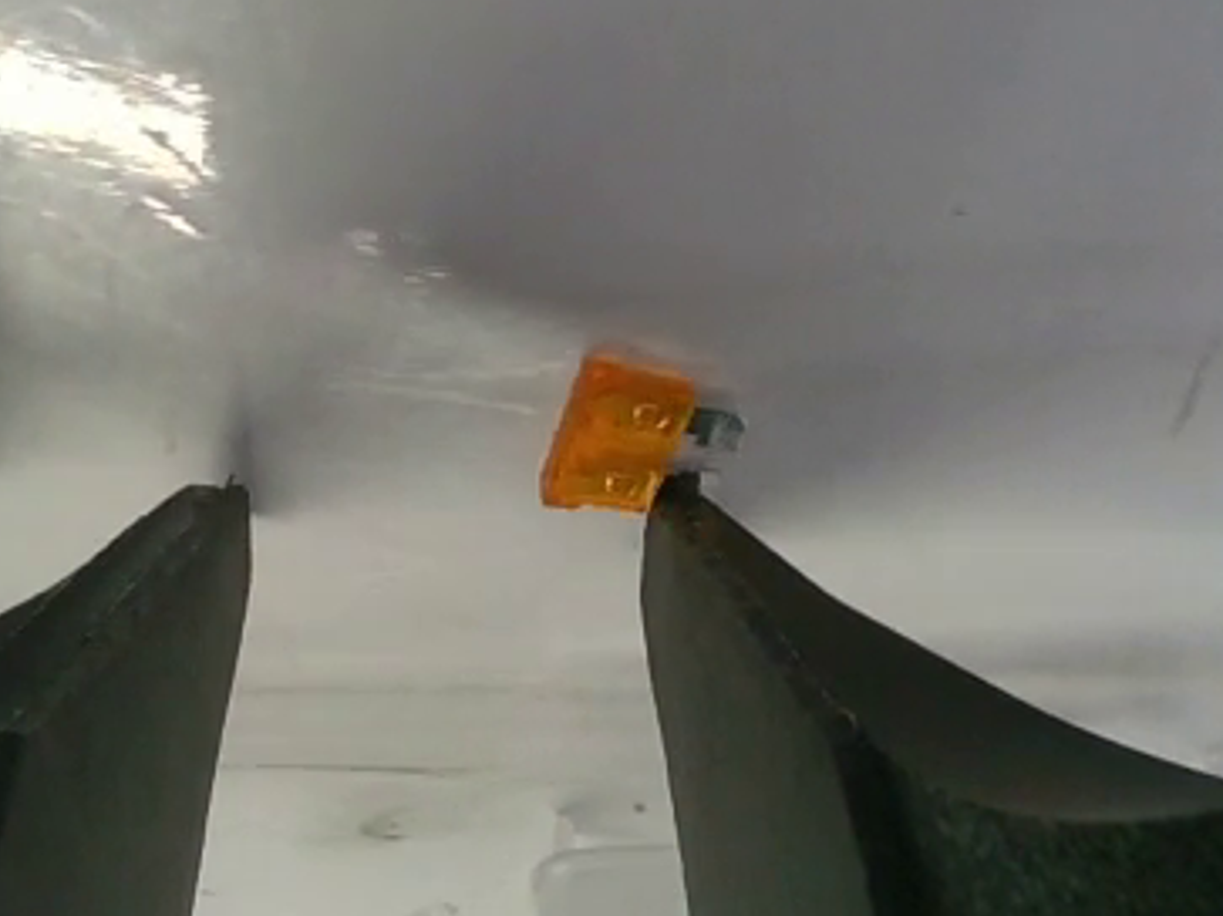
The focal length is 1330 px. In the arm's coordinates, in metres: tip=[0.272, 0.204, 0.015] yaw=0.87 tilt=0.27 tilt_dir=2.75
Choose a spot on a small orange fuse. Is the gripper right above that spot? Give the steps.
Small orange fuse: pixel (635, 426)
Going straight down, the gripper lands at: (422, 493)
Error right in the image ~ 0.024 m
Error up in the image ~ 0.014 m
Image right, in the arm's axes = (cos(yaw), sin(yaw)) = (cos(0.87), sin(0.87)) = (0.645, 0.764)
Image up, in the arm's axes = (-sin(yaw), cos(yaw)) = (-0.764, 0.645)
Move = error right * image right + error up * image up = 0.024 * (0.645, 0.764) + 0.014 * (-0.764, 0.645) = (0.005, 0.027) m
Goal = tip + move = (0.272, 0.204) + (0.005, 0.027) = (0.277, 0.231) m
Length of the move = sqrt(0.005**2 + 0.027**2) = 0.027 m
Lined up (within 0.02 m)? 0.027 >= 0.02, so no
